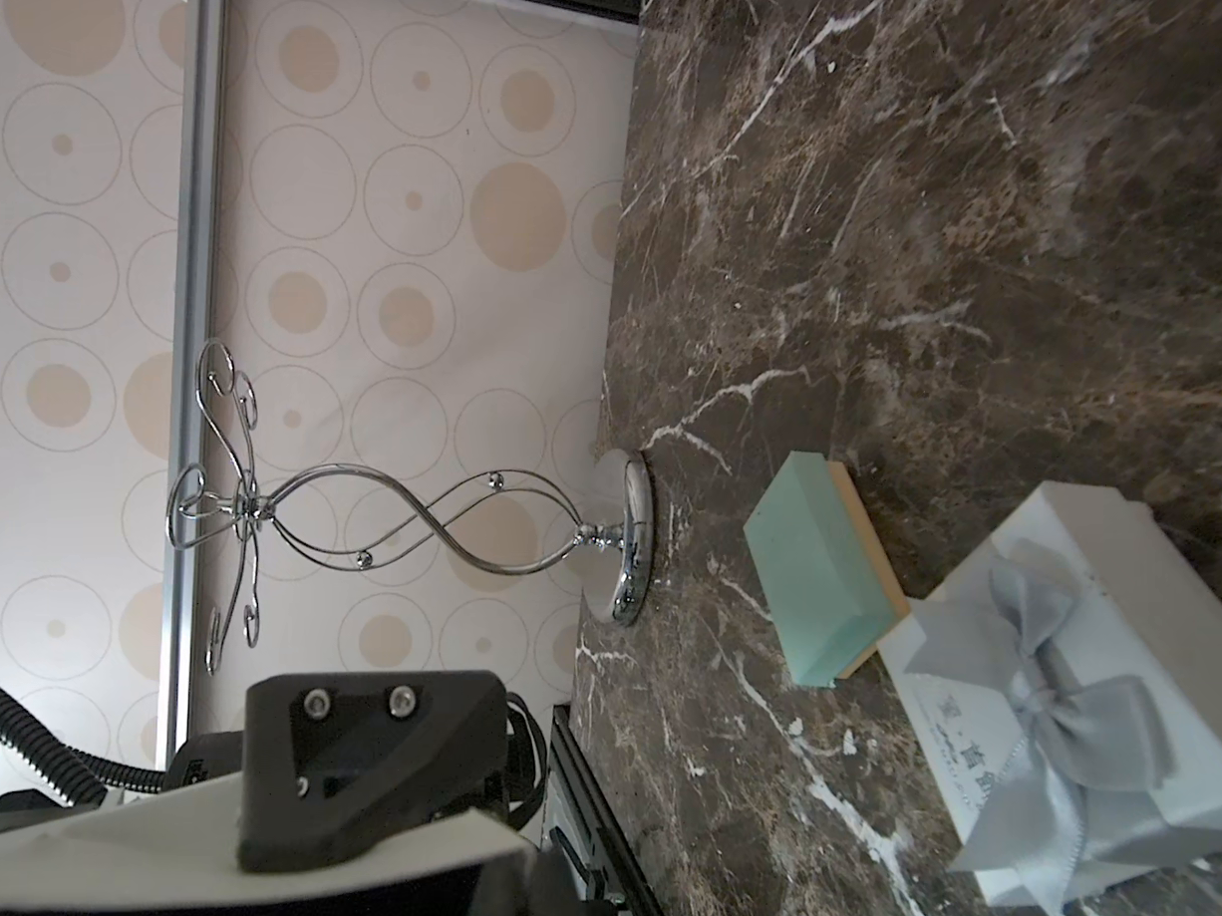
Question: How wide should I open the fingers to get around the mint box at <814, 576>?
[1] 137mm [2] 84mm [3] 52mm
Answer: [3]

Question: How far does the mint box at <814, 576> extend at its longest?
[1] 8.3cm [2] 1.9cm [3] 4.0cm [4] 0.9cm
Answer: [1]

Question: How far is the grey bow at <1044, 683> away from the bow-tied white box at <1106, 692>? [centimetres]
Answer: 1.3cm

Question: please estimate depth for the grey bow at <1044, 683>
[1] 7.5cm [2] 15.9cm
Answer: [2]

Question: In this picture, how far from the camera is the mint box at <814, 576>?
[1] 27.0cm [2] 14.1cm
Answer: [1]

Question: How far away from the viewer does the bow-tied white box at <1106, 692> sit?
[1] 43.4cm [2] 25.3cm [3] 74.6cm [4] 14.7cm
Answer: [4]

